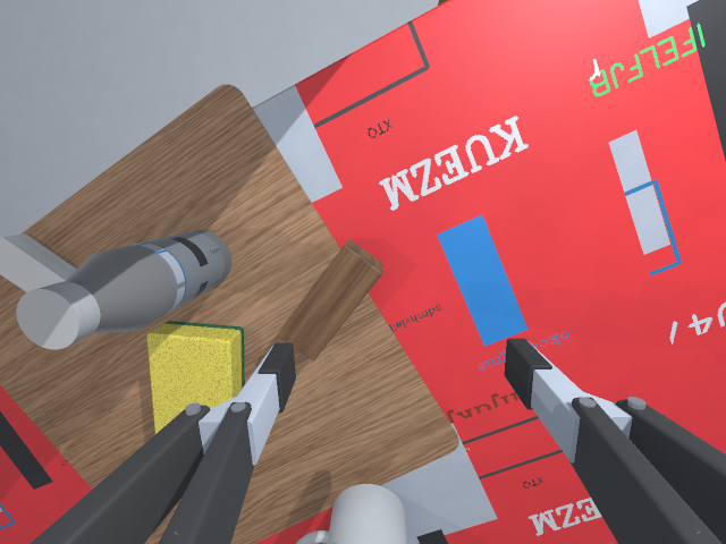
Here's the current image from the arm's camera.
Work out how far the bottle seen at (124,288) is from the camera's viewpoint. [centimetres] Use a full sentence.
The camera is separated from the bottle seen at (124,288) by 19.2cm.
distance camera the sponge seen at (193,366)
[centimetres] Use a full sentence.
The distance between the lens and the sponge seen at (193,366) is 30.0cm.
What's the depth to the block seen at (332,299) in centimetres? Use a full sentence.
From the lens, the block seen at (332,299) is about 27.3cm away.
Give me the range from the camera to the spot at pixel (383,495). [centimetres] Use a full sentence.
Relative to the camera, the spot at pixel (383,495) sits at a depth of 34.4cm.
